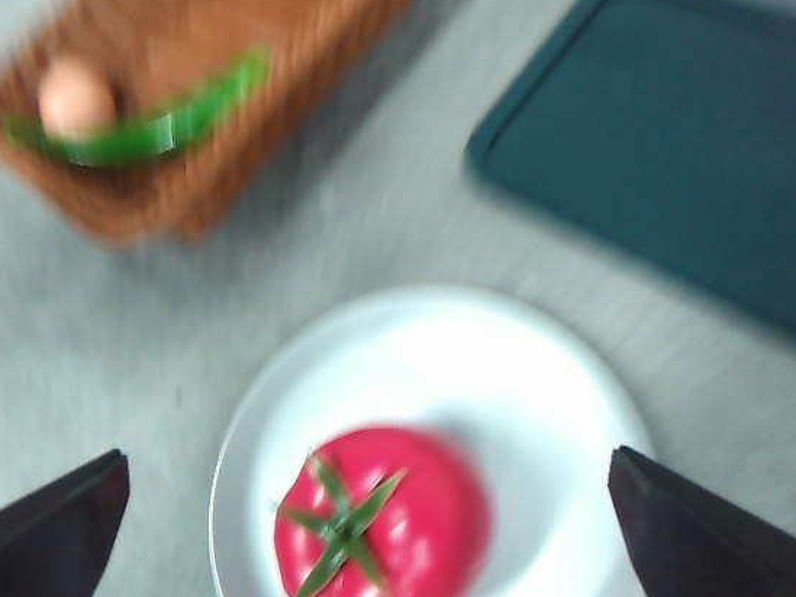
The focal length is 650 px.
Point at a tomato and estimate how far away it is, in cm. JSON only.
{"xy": [383, 520], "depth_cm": 22.1}
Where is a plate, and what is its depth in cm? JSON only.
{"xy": [470, 364], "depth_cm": 29.4}
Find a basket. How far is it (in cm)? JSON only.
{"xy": [161, 28], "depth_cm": 44.9}
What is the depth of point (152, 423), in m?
0.340
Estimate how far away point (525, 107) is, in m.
0.341
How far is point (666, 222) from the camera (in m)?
0.294
